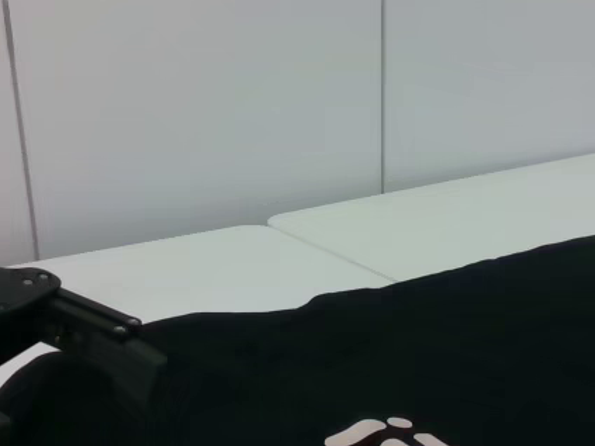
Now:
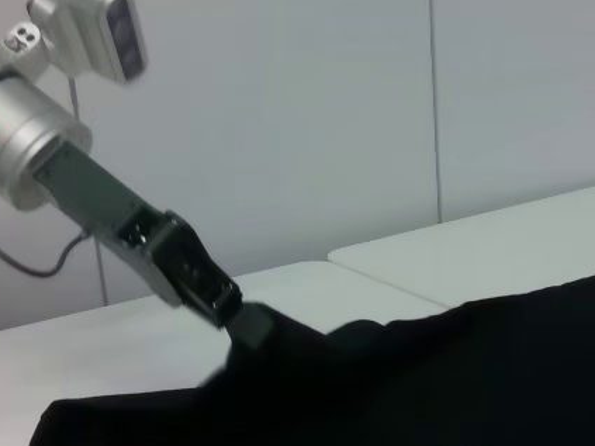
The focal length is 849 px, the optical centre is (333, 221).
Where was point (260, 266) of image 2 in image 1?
[200, 226]
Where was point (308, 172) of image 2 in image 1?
[252, 135]
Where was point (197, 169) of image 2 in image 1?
[138, 125]
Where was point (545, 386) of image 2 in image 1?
[472, 355]
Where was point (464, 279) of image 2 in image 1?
[402, 249]
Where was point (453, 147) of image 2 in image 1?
[399, 117]
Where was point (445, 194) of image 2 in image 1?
[389, 165]
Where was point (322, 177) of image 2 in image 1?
[266, 141]
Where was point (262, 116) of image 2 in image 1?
[207, 74]
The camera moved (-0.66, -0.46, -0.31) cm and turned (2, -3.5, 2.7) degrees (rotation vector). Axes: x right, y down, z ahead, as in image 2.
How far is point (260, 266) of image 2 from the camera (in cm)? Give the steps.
Same point in image 1: (200, 226)
Lens distortion: small
Without the rotation = (200, 226) rotated by (-2, 3.5, -2.7) degrees = (254, 261)
Shift in x = 254 - 260 = -6 px, too small to triangulate
Estimated depth: about 89.6 cm
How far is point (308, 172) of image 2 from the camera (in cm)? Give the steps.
Same point in image 1: (252, 135)
Lens distortion: small
Without the rotation = (252, 135) rotated by (-2, 3.5, -2.7) degrees = (301, 168)
Shift in x = 301 - 308 = -7 px, too small to triangulate
Estimated depth: about 89.8 cm
